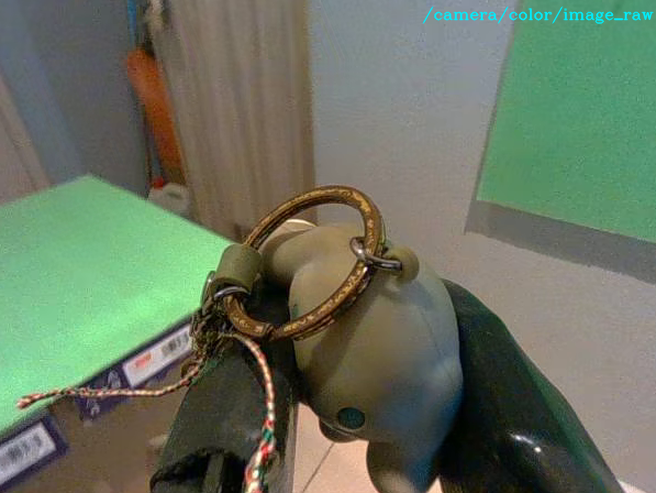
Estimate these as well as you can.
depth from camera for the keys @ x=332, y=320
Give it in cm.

6.5 cm

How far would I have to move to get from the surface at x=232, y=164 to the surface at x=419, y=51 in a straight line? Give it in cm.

59.7 cm

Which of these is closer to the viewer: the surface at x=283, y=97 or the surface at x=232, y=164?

the surface at x=283, y=97

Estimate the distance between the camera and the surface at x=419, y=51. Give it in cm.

60.3 cm

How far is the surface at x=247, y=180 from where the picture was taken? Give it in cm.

108.0 cm

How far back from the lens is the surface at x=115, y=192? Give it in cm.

75.1 cm

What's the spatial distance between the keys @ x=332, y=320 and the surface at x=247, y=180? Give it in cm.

104.7 cm

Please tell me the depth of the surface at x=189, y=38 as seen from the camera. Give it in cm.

95.8 cm

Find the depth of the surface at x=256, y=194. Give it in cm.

108.8 cm

